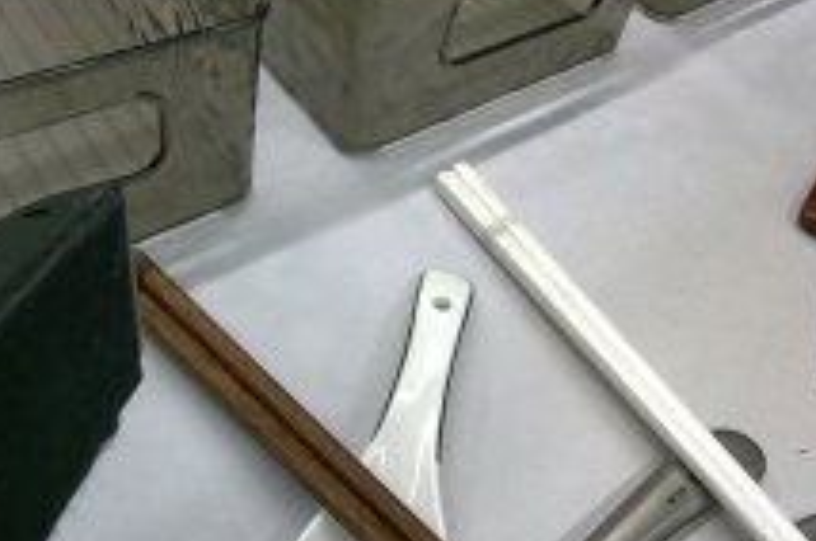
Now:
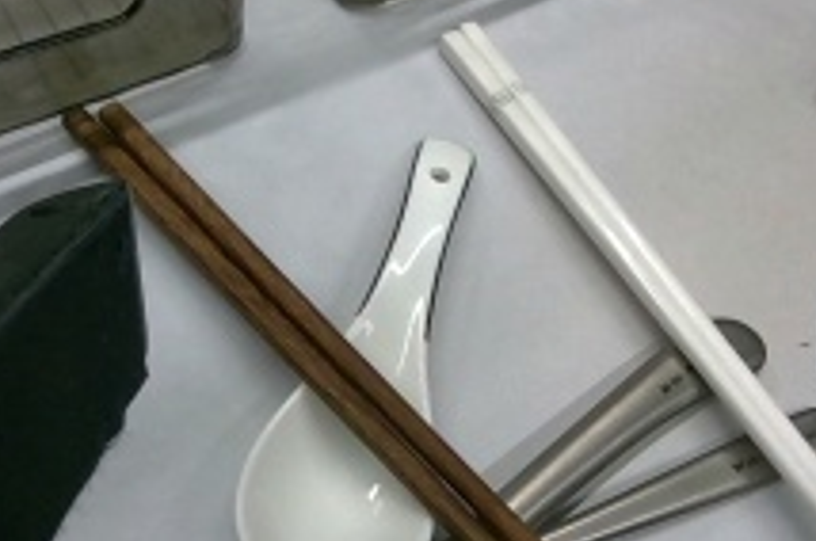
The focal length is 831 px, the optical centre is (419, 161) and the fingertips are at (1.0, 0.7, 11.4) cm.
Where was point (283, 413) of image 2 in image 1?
[304, 539]
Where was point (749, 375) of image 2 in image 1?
[750, 482]
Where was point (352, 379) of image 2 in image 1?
[367, 500]
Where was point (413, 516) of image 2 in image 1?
out of view
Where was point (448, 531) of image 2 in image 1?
out of view
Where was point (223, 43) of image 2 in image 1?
[234, 192]
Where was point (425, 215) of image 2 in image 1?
[429, 343]
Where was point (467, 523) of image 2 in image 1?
out of view
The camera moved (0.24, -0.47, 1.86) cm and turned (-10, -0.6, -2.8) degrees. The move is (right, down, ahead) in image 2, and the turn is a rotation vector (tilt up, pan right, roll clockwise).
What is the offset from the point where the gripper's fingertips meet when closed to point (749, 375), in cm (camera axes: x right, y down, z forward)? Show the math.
Same point in image 1: (750, 482)
Lens distortion: small
With the camera's turn undone = (750, 482) rotated by (10, 0.6, 2.8) degrees = (731, 340)
Parallax in y = 340 - 375 = -35 px
Pixels from centre = 340 - 161 = 179 px
Depth = (focal length × move down - pixels from centre × move ahead) / parallax = (831 × (-0.47) - 179 × 1.86) / (-35) = (-390.57 - 332.94) / (-35) = -723.51 / (-35) = 20.7 cm
Right of the camera = (x - centre x) × depth / focal length = (749 - 419) × 20.7 / 831 = 8.2 cm
Down from the camera = (y - centre y) × depth / focal length = (375 - 161) × 20.7 / 831 = 5.3 cm
Offset = (right, down, depth) - fingertips = (8.2, 5.3, 20.7) - (1.0, 0.7, 11.4) = (7.2, 4.6, 9.3) cm
Between the fingers? no
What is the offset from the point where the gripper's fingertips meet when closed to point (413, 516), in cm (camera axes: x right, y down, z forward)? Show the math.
Same point in image 1: out of view, so can't triangulate
Depth by eye ≈ 18.5 cm
Right of the camera = (x - centre x) × depth / focal length = (413 - 419) × 18.5 / 831 = -0.1 cm
Down from the camera = (y - centre y) × depth / focal length = (516 - 161) × 18.5 / 831 = 7.9 cm
Offset = (right, down, depth) - fingertips = (-0.1, 7.9, 18.5) - (1.0, 0.7, 11.4) = (-1.1, 7.2, 7.1) cm
Between the fingers? no
